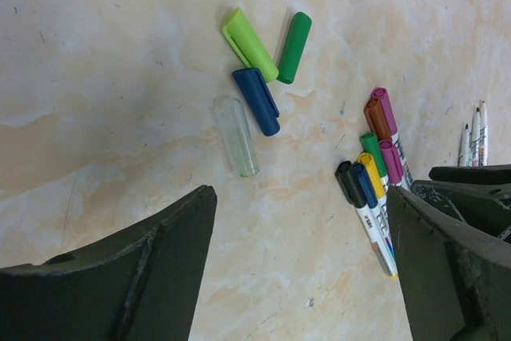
How much more forward travel do the fingers need to be level with the magenta cap seen at <379, 92>?
About 13.2 centimeters, forward only.
distance camera the blue cap seen at <248, 78>
The blue cap seen at <248, 78> sits about 18.2 centimeters away.
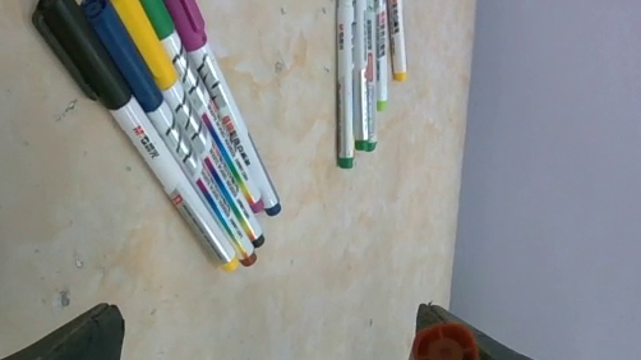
How much more forward travel do the fingers need to be level with the blue cap seen at <101, 15>?
About 8.7 centimeters, forward only.
distance camera the marker seen at <60, 22>
The marker seen at <60, 22> sits about 16.6 centimeters away.
